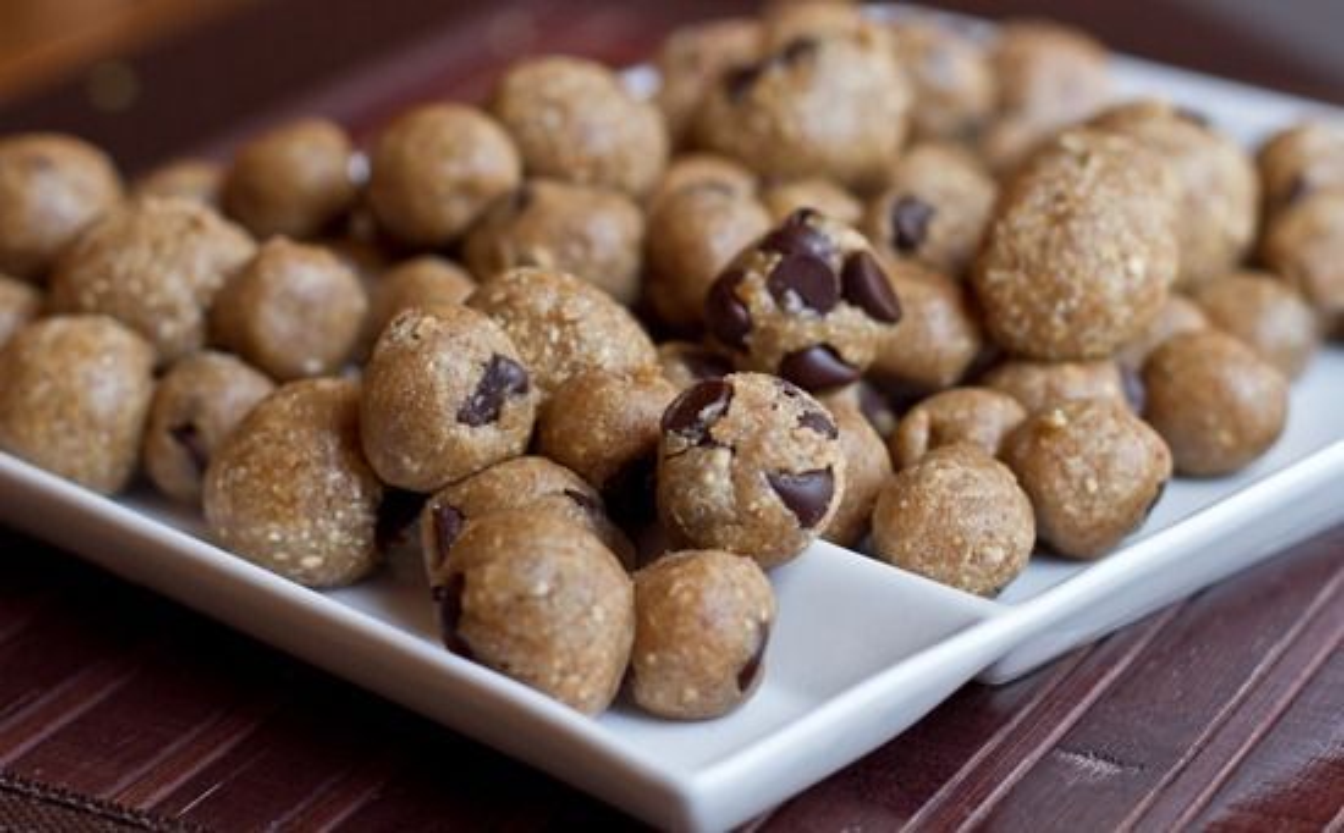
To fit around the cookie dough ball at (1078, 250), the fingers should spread 27 mm.
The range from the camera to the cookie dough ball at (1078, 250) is 463 mm.
